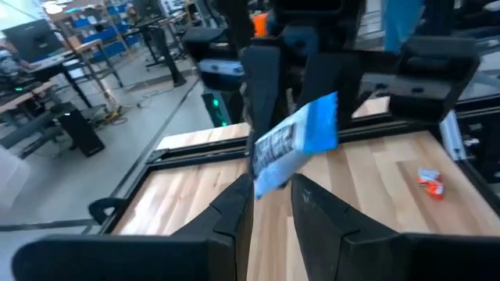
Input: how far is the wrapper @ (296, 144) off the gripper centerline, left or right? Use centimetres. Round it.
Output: Right 1 cm.
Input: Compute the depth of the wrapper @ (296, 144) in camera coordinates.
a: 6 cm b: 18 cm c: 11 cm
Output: c: 11 cm
